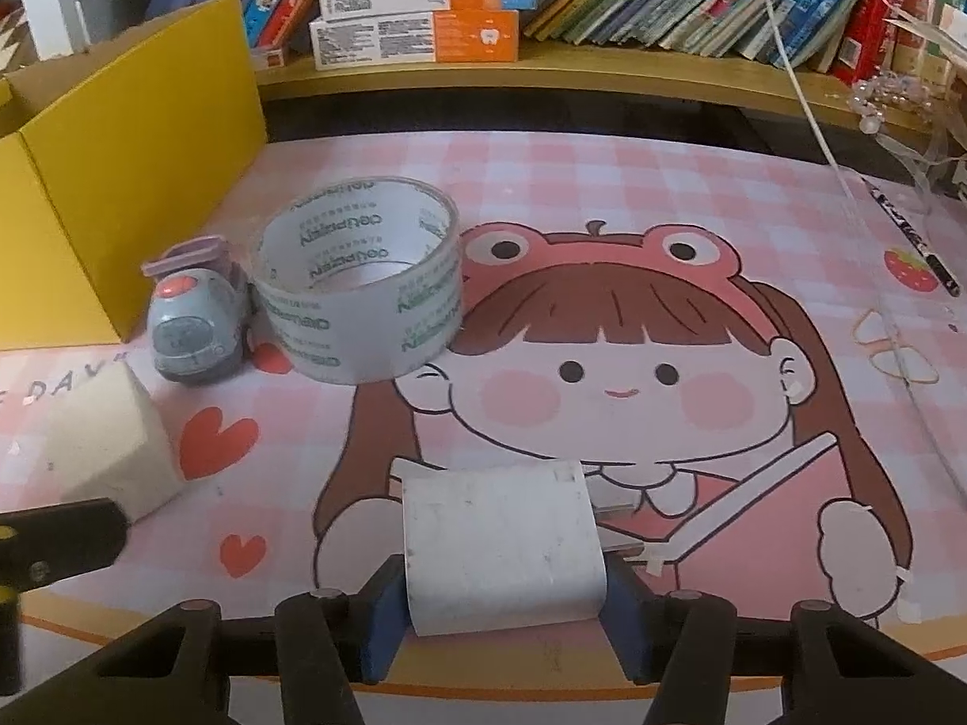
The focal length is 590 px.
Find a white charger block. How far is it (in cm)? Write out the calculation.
Position in the image: (502, 549)
Edge pixels: (405, 556), (598, 539)
Size in pixels = √((598 − 405)² + (556 − 539)²) = 194 px
Actual size ≈ 4.5 cm
Depth = focal length × actual size ÷ size in pixels = 590 × 4.5 ÷ 194 = 13.7 cm
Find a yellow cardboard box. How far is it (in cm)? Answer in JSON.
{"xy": [27, 212], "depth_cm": 17.5}
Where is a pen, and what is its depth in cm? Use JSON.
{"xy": [902, 223], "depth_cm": 30.0}
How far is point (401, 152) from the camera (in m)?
0.342
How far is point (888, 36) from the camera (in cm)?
33.0
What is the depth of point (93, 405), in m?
0.178
